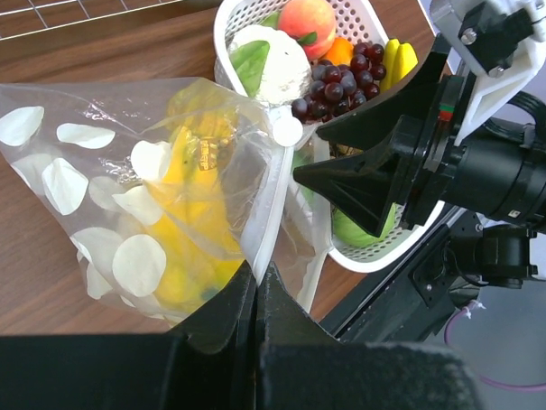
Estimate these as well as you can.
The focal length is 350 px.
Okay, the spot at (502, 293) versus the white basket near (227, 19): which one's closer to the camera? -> the white basket near (227, 19)
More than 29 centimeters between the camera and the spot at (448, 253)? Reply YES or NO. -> YES
